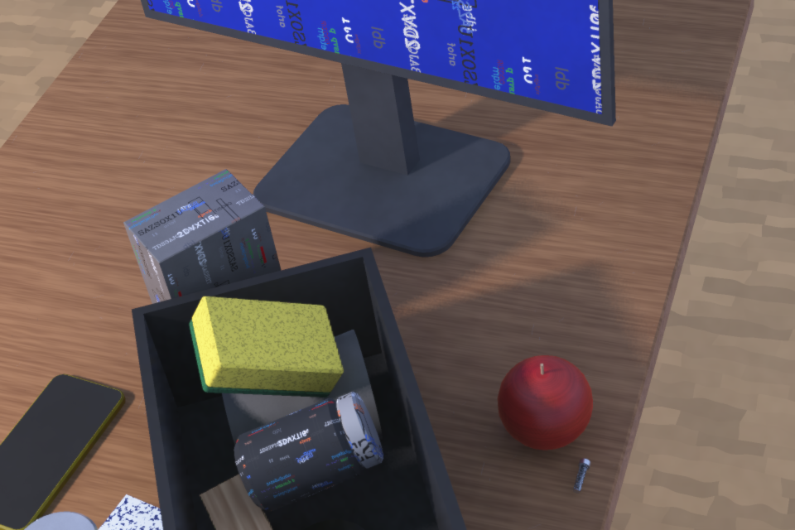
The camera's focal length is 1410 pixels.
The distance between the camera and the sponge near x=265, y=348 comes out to 41.7 in.
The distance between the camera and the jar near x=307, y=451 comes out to 39.8 in.
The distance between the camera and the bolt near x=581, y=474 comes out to 43.5 in.
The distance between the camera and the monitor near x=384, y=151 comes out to 54.3 in.
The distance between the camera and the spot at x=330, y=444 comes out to 39.8 in.
